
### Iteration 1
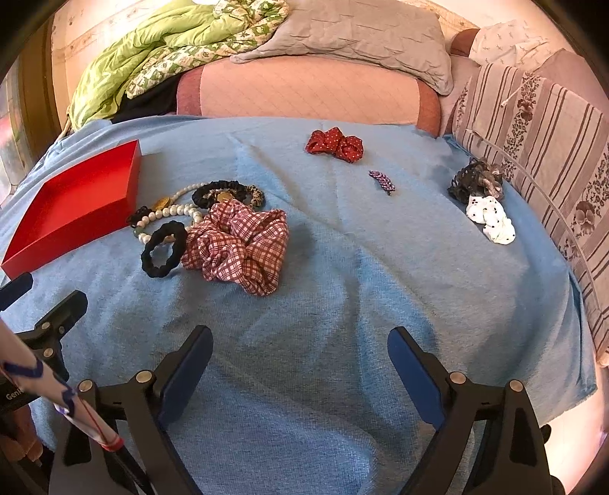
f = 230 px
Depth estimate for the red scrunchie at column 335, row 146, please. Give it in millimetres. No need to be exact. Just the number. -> 322
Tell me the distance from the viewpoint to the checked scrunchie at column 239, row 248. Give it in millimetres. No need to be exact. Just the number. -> 152
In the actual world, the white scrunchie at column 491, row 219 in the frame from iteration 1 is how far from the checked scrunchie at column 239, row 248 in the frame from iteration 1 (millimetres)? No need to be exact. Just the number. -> 308
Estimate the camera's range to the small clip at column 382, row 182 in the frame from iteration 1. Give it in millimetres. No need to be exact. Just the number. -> 290

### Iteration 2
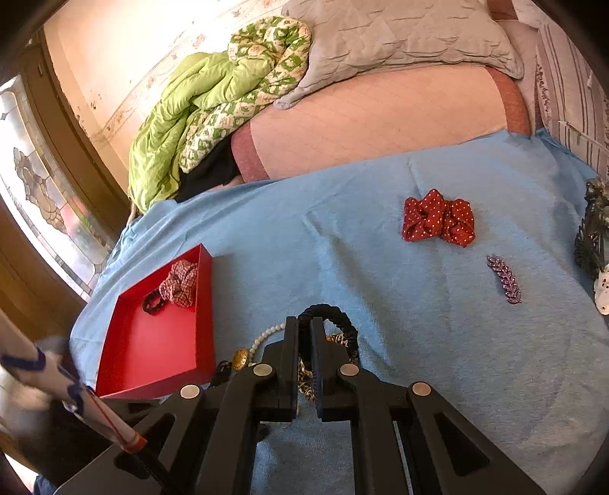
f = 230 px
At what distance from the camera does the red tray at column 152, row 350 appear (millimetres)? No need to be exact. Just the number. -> 287
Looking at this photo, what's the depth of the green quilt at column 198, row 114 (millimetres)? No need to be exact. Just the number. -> 565
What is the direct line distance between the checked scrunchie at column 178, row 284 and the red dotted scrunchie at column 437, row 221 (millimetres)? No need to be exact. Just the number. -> 360
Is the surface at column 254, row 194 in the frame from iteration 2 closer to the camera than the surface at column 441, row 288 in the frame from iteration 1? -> no
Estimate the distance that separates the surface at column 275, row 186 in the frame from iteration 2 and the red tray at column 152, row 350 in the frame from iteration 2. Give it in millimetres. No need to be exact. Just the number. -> 419

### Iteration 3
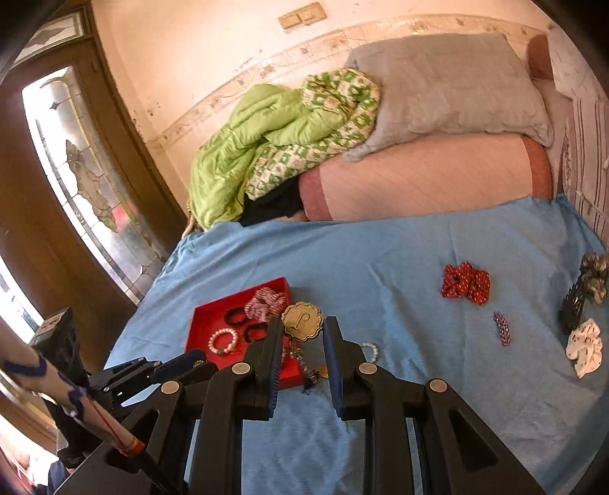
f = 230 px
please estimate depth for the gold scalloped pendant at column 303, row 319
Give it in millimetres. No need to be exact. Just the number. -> 119
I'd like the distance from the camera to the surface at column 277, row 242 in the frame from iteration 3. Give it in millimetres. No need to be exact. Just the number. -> 686
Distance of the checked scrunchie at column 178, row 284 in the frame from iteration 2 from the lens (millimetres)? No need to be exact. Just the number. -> 326
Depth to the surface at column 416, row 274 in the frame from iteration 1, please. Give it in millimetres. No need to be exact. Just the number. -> 191
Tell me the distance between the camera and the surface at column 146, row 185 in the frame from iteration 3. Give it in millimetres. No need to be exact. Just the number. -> 1052
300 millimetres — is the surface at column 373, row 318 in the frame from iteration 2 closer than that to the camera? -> yes
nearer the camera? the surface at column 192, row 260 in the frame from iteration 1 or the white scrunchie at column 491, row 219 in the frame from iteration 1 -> surface at column 192, row 260 in the frame from iteration 1
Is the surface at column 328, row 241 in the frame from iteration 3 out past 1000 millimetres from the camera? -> no
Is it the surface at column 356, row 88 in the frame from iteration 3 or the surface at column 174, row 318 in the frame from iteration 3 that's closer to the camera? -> surface at column 356, row 88 in the frame from iteration 3
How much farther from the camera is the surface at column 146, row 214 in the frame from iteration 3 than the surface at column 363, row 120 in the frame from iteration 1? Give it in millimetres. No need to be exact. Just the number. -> 514
